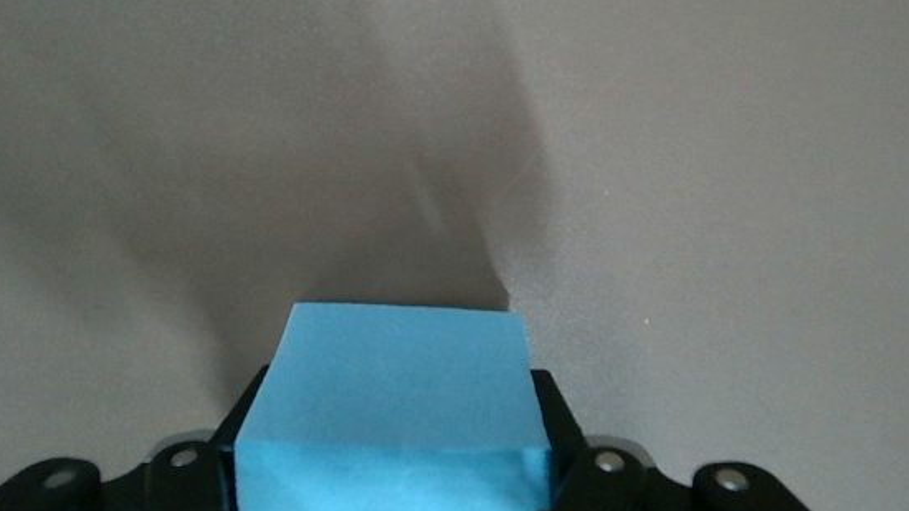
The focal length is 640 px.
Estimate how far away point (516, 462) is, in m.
0.116
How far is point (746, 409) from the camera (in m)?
0.197
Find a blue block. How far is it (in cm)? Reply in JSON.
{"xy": [392, 444], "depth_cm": 11.4}
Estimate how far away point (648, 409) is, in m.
0.192
